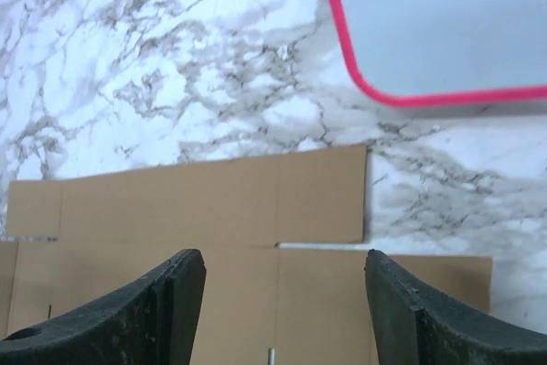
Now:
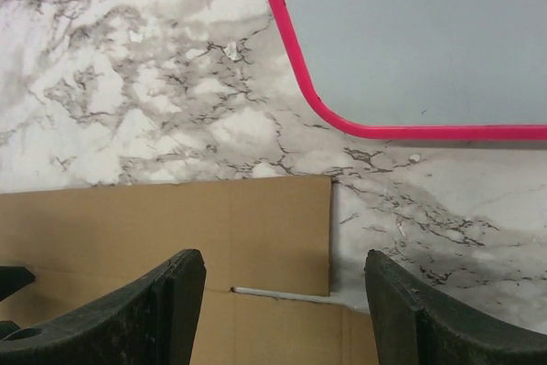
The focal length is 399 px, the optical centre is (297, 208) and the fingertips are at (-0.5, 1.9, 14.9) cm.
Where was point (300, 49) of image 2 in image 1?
[349, 35]
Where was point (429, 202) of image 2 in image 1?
[447, 161]
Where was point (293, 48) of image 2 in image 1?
[343, 34]
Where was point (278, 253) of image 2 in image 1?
[319, 211]
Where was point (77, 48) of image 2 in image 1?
[146, 56]
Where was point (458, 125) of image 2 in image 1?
[471, 90]
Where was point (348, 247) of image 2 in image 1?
[379, 202]
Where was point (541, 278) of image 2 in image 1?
[540, 215]
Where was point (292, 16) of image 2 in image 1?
[345, 9]
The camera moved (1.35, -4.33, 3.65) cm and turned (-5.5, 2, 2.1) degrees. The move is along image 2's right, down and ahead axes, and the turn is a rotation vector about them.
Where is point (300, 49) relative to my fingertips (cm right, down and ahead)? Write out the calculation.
Match in image 1: (349, 35)
Lens distortion: small
With the camera's turn undone = (349, 35) rotated by (5.5, -2, -2.1) degrees = (330, -14)
Shift in y = -14 - 49 = -63 px
Pixels from centre = -14 - 208 = -222 px
Depth = (focal length × move down - pixels from centre × move ahead) / shift = (399 × (-4.33) - (-222) × 3.65) / (-63) = (-1727.67 - (-810.3)) / (-63) = -917.37 / (-63) = 14.6 cm
Right of the camera = (x - centre x) × depth / focal length = (300 - 297) × 14.6 / 399 = 0.1 cm
Down from the camera = (y - centre y) × depth / focal length = (49 - 208) × 14.6 / 399 = -5.8 cm
From the fingertips = (right, down, depth) - fingertips = (0.1, -5.8, 14.6) - (-0.5, 1.9, 14.9) = (0.6, -7.7, -0.3) cm
Between the fingers? no
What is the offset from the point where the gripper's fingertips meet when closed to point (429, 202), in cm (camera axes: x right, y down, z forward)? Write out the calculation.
Match in image 1: (447, 161)
Lens distortion: small
With the camera's turn undone = (447, 161) rotated by (5.5, -2, -2.1) degrees = (431, 117)
Shift in y = 117 - 202 = -85 px
Pixels from centre = 117 - 208 = -91 px
Depth = (focal length × move down - pixels from centre × move ahead) / shift = (399 × (-4.33) - (-91) × 3.65) / (-85) = (-1727.67 - (-332.15)) / (-85) = -1395.52 / (-85) = 16.4 cm
Right of the camera = (x - centre x) × depth / focal length = (429 - 297) × 16.4 / 399 = 5.4 cm
Down from the camera = (y - centre y) × depth / focal length = (202 - 208) × 16.4 / 399 = -0.2 cm
From the fingertips = (right, down, depth) - fingertips = (5.4, -0.2, 16.4) - (-0.5, 1.9, 14.9) = (5.9, -2.1, 1.5) cm
Between the fingers? no
